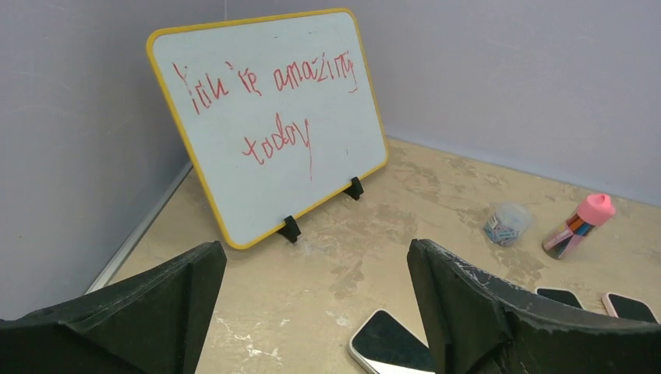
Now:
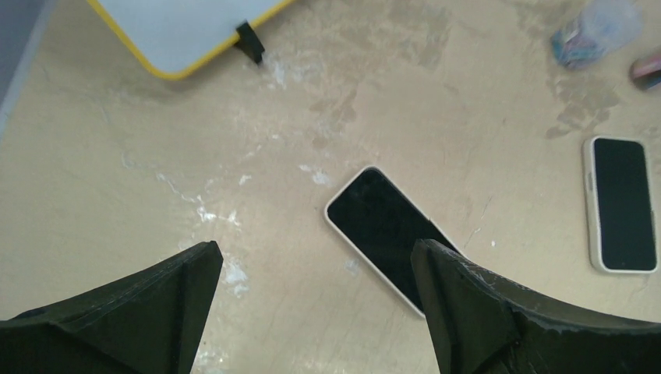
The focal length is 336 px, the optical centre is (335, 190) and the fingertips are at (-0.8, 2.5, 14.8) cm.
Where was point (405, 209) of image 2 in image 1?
[412, 342]
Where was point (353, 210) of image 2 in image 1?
[371, 343]
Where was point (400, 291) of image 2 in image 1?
out of view
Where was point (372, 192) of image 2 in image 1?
[384, 329]
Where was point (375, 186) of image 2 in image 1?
[386, 325]
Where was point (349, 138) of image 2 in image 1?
[361, 292]
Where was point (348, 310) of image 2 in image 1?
out of view
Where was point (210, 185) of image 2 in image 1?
[258, 327]
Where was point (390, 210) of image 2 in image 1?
[401, 343]
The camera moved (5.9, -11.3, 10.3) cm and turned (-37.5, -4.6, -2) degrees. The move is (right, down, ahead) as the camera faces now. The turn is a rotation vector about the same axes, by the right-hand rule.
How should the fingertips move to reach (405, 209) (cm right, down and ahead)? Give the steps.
Match in image 1: (412, 342)
Lens distortion: small
Without the rotation = (412, 342) rotated by (37.5, 4.6, 2) degrees = (434, 115)
Shift in y = 115 - 209 = -94 px
Pixels from centre = 115 - 190 = -75 px
Depth = (focal length * move down - pixels from centre * move ahead) / shift = (336 * (-11.3) - (-75) * 10.3) / (-94) = (-3796.8 - (-772.5)) / (-94) = -3024.3 / (-94) = 32.2 cm
Right of the camera = (x - centre x) * depth / focal length = (405 - 335) * 32.2 / 336 = 6.7 cm
Down from the camera = (y - centre y) * depth / focal length = (209 - 190) * 32.2 / 336 = 1.8 cm
From the fingertips = (right, down, depth) - fingertips = (6.7, 1.8, 32.2) - (-0.8, 2.5, 14.8) = (7.5, -0.7, 17.4) cm
Between the fingers? no
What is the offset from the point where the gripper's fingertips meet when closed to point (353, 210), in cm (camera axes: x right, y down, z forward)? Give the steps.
Match in image 1: (371, 343)
Lens distortion: small
Without the rotation = (371, 343) rotated by (37.5, 4.6, 2) degrees = (395, 114)
Shift in y = 114 - 210 = -96 px
Pixels from centre = 114 - 190 = -76 px
Depth = (focal length * move down - pixels from centre * move ahead) / shift = (336 * (-11.3) - (-76) * 10.3) / (-96) = (-3796.8 - (-782.8)) / (-96) = -3014 / (-96) = 31.4 cm
Right of the camera = (x - centre x) * depth / focal length = (353 - 335) * 31.4 / 336 = 1.7 cm
Down from the camera = (y - centre y) * depth / focal length = (210 - 190) * 31.4 / 336 = 1.9 cm
From the fingertips = (right, down, depth) - fingertips = (1.7, 1.9, 31.4) - (-0.8, 2.5, 14.8) = (2.5, -0.6, 16.6) cm
Between the fingers? no
